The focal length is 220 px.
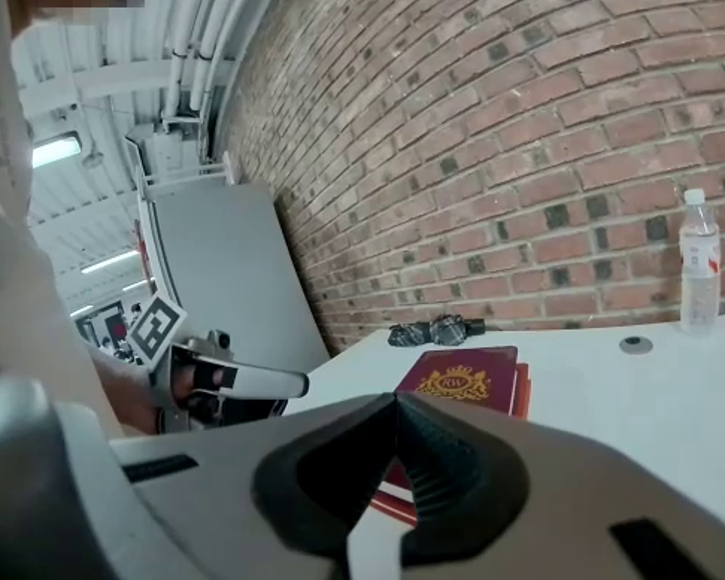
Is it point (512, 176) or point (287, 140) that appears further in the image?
point (287, 140)

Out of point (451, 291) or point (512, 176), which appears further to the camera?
point (451, 291)

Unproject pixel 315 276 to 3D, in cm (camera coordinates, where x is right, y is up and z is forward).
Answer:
(-22.0, 6.2, 105.6)

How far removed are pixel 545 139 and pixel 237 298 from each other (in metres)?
1.085

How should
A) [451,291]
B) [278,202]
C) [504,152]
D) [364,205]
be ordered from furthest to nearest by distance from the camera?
[278,202] → [364,205] → [451,291] → [504,152]

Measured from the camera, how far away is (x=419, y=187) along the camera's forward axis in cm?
50.8

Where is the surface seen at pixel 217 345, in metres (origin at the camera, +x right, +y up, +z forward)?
(-0.157, -0.059, 0.225)

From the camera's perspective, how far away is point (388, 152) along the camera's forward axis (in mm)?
535

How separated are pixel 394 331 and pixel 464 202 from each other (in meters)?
0.373

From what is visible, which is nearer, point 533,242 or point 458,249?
point 533,242

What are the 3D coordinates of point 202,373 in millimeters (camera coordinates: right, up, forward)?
(-145, -74, 180)

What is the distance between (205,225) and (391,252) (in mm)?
771

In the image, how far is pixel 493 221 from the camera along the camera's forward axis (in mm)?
407

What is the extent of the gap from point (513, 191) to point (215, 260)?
3.353 ft

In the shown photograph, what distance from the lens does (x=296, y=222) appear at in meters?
1.026

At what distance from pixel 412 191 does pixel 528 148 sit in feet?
0.940

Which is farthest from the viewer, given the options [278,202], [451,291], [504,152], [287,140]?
[278,202]

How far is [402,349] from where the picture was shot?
1.941 feet

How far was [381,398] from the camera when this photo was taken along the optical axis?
0.101 m

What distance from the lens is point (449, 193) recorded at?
45.7cm

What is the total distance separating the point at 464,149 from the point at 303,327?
938mm

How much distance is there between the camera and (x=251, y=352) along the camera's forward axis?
2.988ft

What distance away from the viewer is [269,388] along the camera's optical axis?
174 millimetres
